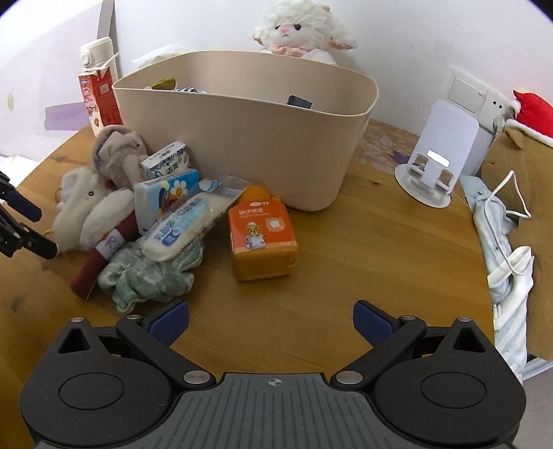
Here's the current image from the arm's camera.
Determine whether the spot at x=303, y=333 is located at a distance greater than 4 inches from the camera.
yes
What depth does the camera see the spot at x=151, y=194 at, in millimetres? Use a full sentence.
The spot at x=151, y=194 appears at a camera distance of 186 millimetres.
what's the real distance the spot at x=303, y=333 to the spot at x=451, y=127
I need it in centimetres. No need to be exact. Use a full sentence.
The segment joining the spot at x=303, y=333 and the spot at x=451, y=127 has a length of 29 centimetres.
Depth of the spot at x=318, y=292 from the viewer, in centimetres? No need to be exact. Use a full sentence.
Along the camera's viewing axis, the spot at x=318, y=292 is 21 centimetres out.
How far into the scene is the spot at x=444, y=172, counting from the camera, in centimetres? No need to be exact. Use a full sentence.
Seen from the camera, the spot at x=444, y=172 lies at a depth of 26 centimetres.
